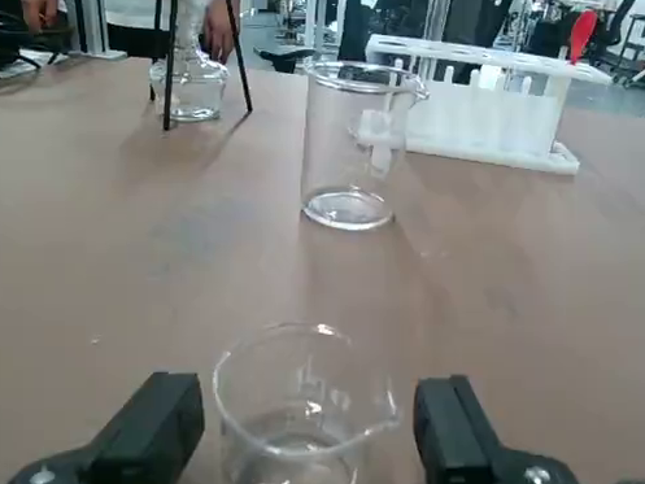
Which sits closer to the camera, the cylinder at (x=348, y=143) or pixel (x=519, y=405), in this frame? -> pixel (x=519, y=405)
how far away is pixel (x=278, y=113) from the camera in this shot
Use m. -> roughly 0.573 meters
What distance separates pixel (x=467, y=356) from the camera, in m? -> roughly 0.240 meters
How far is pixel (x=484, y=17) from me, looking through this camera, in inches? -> roughly 52.1 inches
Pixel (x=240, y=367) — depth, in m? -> roughly 0.219 meters
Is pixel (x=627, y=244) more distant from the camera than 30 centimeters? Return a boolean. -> true
